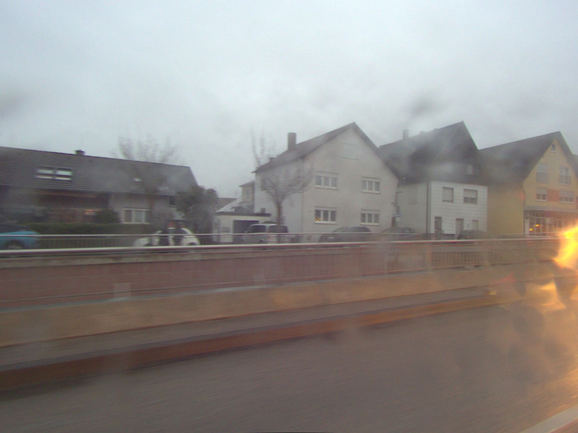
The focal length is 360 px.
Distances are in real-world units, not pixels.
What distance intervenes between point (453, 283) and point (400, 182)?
1341 inches

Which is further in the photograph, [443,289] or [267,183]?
[267,183]

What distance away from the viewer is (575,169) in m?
43.4

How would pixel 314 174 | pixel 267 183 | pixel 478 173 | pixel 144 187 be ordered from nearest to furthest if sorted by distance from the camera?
pixel 144 187
pixel 267 183
pixel 314 174
pixel 478 173

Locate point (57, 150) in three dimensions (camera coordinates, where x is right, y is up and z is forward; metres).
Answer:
(-21.58, 5.94, 33.69)

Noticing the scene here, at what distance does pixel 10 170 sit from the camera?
2836cm

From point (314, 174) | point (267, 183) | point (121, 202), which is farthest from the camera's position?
point (121, 202)

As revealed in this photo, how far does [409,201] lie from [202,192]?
22.1 m

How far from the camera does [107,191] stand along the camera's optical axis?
30.8m

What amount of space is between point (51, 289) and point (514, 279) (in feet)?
43.6

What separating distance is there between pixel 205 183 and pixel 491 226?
34572mm

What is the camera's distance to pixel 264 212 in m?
31.5

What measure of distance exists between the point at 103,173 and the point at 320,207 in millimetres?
19781

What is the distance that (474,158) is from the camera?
38.9 metres

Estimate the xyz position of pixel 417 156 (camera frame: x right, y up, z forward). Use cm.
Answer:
(1431, 642, 3931)

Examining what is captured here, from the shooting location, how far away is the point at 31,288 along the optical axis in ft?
36.2

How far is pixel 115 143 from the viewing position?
46.3 ft

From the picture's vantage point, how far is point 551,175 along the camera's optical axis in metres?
42.3

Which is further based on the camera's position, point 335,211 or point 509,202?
point 509,202

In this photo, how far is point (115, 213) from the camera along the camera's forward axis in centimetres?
2939

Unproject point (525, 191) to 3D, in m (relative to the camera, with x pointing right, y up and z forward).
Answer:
(27.21, 2.81, 40.48)

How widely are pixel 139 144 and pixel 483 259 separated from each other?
12821 millimetres

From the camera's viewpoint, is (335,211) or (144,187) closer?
(144,187)
